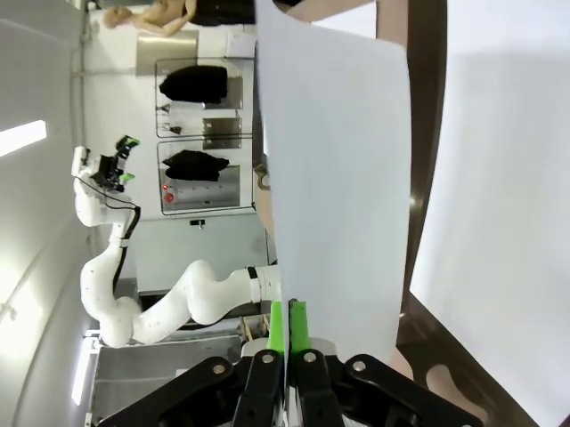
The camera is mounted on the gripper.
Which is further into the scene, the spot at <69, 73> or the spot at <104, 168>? The spot at <69, 73>
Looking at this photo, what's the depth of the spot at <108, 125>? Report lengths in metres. About 3.88 m
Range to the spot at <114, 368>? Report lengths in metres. About 3.22 m
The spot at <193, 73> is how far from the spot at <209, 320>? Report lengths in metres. About 3.74 m
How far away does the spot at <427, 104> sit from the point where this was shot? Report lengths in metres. About 0.26 m
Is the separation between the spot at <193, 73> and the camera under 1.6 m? No
